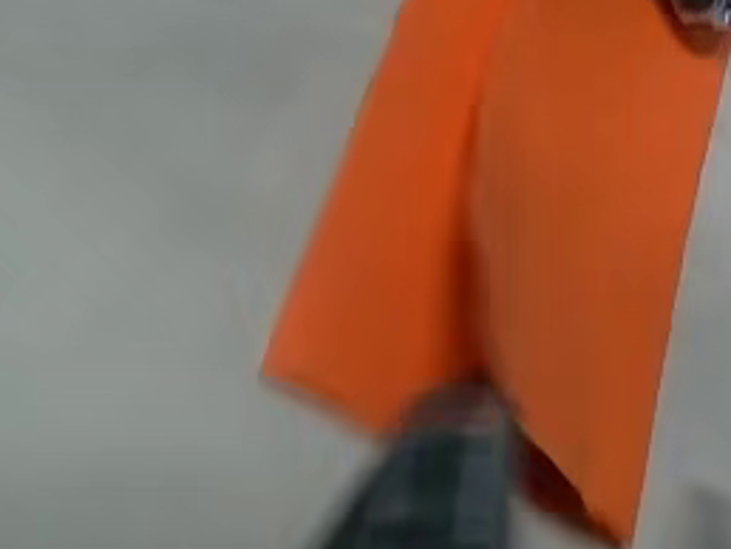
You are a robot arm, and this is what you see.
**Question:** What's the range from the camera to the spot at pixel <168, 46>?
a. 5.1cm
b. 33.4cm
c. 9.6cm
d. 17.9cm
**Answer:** c.

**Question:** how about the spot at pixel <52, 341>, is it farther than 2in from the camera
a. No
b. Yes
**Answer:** b.

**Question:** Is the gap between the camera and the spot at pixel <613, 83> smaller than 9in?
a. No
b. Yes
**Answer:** b.

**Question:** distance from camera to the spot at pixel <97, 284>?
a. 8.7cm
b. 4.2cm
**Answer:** a.

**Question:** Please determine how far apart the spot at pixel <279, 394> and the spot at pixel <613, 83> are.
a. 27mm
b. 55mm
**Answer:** b.

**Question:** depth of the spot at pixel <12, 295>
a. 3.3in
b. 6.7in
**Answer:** a.

